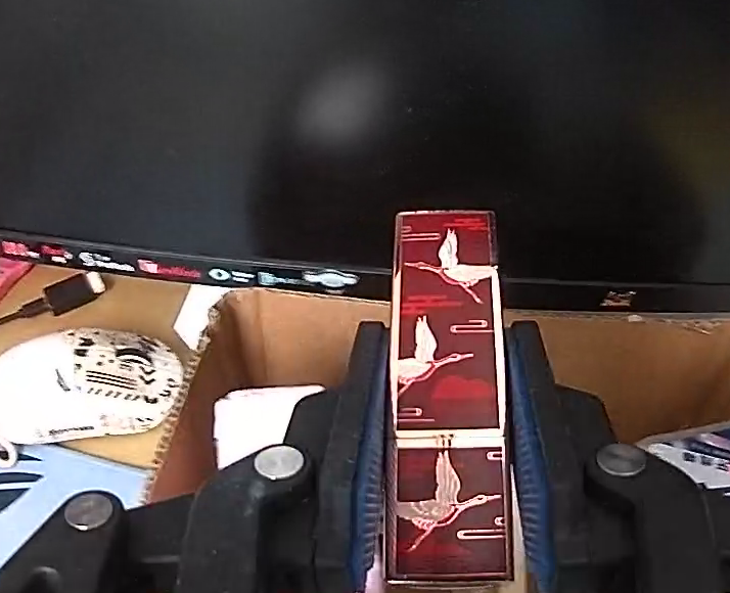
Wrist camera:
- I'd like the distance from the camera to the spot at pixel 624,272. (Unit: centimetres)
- Its depth is about 26.6 cm.
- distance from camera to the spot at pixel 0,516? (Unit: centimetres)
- Estimated at 26.6 cm.
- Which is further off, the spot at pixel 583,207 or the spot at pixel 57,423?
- The spot at pixel 57,423, I'd say.
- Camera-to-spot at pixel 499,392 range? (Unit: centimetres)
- Its depth is about 10.6 cm.
